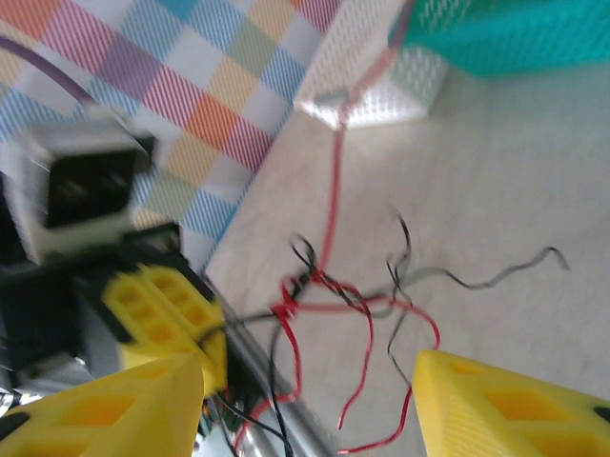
In the gripper frame, the vertical correction needed to align with the teal basket @ (486, 37) is 8.0 cm up.
To center the white basket @ (403, 95) on the tool axis, the gripper moves 11.3 cm right and 2.3 cm up.
Only counting the approach direction, the teal basket @ (486, 37) is forward of the fingertip plane by 27.7 cm.
The teal basket @ (486, 37) lies to the gripper's right.
